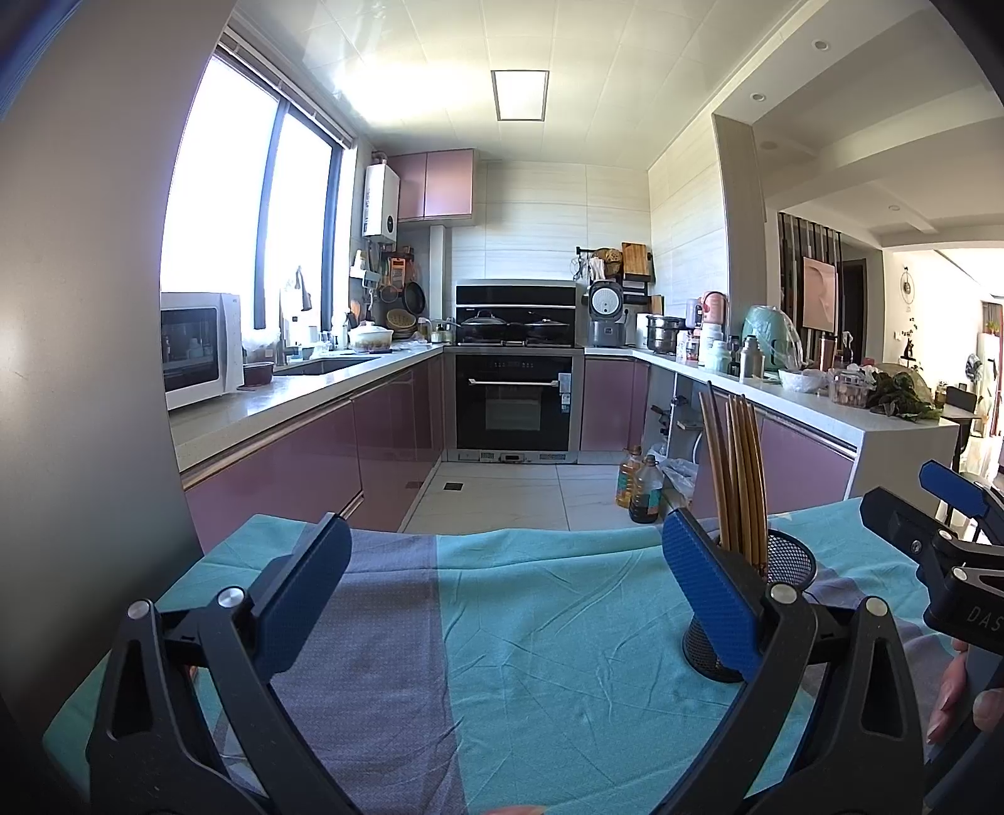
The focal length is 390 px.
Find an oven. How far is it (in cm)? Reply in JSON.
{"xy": [514, 403], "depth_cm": 243.1}
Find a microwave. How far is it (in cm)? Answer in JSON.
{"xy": [200, 323], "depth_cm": 61.5}
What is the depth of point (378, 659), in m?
0.227
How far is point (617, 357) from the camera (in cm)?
230.4
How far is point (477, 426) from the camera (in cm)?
247.4
